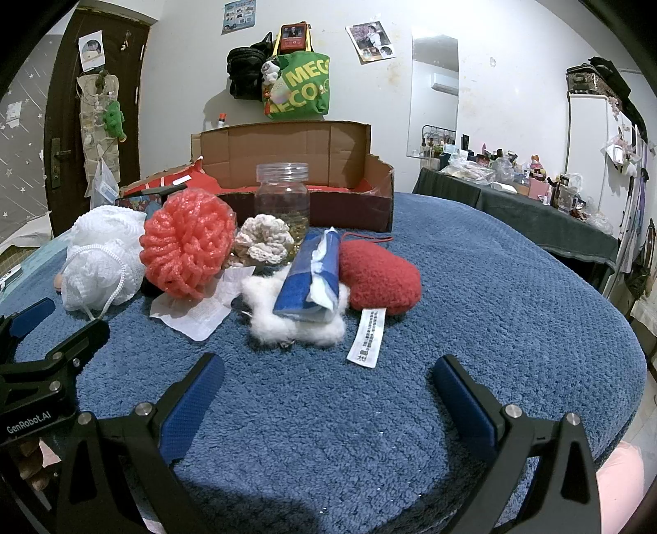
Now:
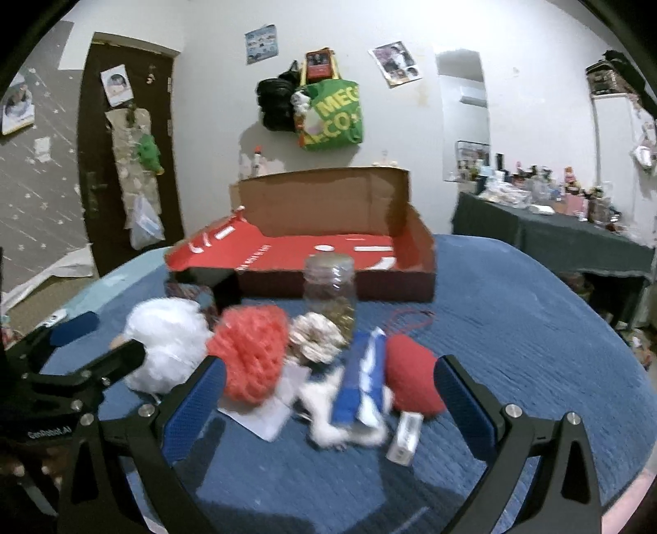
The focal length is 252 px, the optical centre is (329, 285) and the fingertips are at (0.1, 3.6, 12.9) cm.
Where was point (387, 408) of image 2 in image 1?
[343, 306]
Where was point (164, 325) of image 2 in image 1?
[105, 221]
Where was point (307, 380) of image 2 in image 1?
[251, 274]
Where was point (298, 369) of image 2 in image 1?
[242, 270]
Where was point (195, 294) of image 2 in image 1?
[144, 206]
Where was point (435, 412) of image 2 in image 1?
[401, 309]
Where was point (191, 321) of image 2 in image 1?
[135, 224]
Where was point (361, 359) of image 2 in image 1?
[313, 251]
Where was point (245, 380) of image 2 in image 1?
[179, 262]
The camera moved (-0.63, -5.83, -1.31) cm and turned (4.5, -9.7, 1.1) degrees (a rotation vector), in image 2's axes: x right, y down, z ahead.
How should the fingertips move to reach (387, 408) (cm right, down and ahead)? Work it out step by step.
Match in image 1: (343, 306)
Lens distortion: too large to triangulate
Estimated depth ≈ 14.5 cm
Right of the camera ≈ 3.8 cm
Down from the camera ≈ 7.9 cm
From the fingertips = (right, down, depth) - fingertips = (3.8, 7.9, 14.5) - (0.1, 3.6, 12.9) = (3.7, 4.3, 1.6) cm
Between the fingers? no
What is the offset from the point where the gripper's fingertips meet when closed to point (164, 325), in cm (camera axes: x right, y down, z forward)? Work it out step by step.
Match in image 1: (105, 221)
Lens distortion: too large to triangulate
Estimated depth ≈ 15.2 cm
Right of the camera ≈ -11.9 cm
Down from the camera ≈ 2.9 cm
From the fingertips = (right, down, depth) - fingertips = (-11.9, 2.9, 15.2) - (0.1, 3.6, 12.9) = (-12.0, -0.7, 2.3) cm
Between the fingers? no
